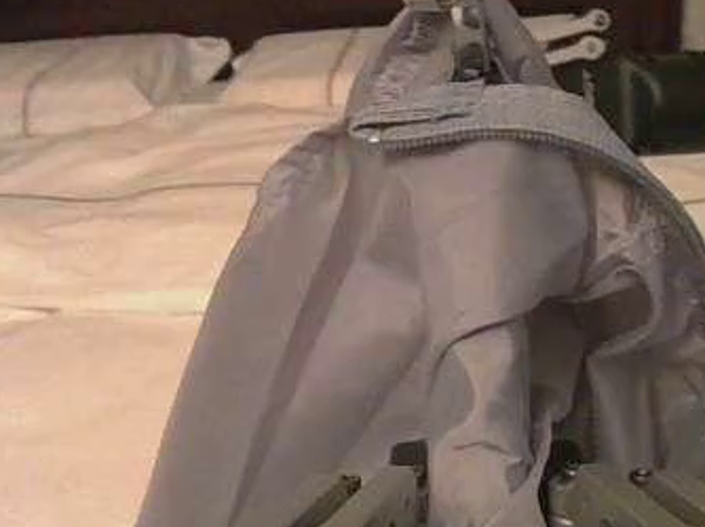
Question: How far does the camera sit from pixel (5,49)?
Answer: Around 72.5 inches.

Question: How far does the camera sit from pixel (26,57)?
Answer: Around 69.5 inches.

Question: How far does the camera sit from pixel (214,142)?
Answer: Around 44.5 inches.

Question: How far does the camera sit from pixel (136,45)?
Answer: Around 68.9 inches.

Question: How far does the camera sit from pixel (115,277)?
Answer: Around 35.7 inches.

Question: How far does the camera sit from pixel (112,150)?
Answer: Around 44.7 inches.

